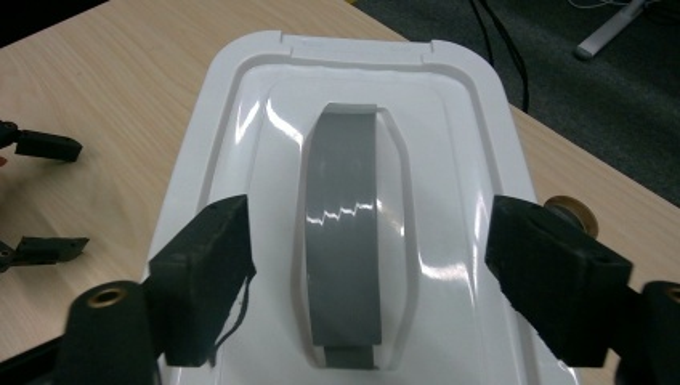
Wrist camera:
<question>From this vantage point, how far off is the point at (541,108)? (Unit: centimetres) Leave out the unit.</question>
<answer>122.3</answer>
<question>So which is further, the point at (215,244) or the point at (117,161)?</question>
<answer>point at (117,161)</answer>
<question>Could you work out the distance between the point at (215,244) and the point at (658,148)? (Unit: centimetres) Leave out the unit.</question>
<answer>155.6</answer>
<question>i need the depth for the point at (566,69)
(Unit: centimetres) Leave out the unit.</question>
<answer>131.9</answer>
